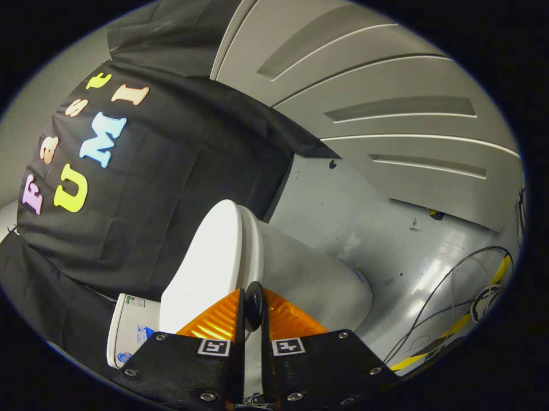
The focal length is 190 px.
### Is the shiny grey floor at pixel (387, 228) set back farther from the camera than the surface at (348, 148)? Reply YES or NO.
YES.

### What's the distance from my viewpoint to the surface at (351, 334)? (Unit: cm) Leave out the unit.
6.4

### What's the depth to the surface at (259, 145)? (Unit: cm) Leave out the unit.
112.6

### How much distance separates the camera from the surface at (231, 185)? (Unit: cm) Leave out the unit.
108.4

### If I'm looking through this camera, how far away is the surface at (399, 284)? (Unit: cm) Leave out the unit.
35.7

